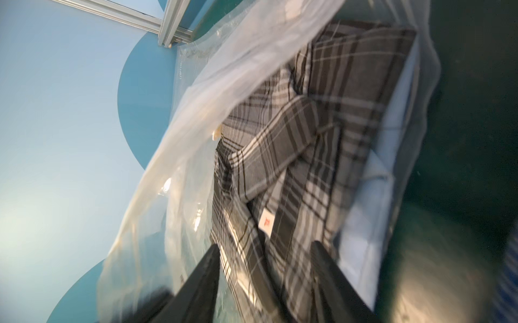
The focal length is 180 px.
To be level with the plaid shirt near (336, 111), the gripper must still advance 0.06 meters.
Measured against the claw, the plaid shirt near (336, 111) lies right.
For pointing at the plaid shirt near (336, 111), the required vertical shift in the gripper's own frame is up.
